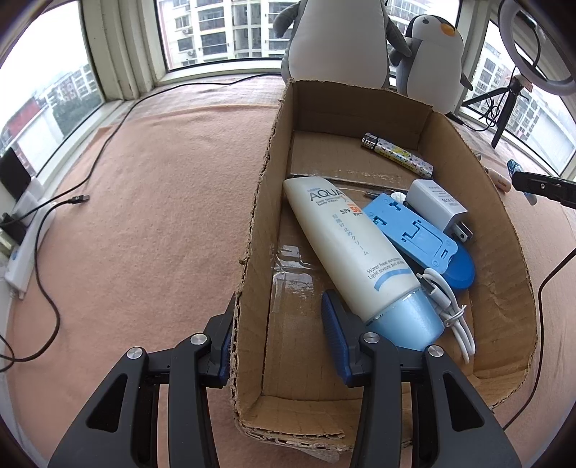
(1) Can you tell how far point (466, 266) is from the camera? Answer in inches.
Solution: 4.8 inches
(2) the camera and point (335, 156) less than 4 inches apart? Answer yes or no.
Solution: No
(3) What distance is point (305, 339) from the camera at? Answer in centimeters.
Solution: 11.7 centimeters
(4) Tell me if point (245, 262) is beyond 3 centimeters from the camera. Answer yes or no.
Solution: Yes
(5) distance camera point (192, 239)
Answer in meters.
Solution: 0.154 meters
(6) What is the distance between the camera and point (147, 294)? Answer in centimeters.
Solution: 13.1 centimeters
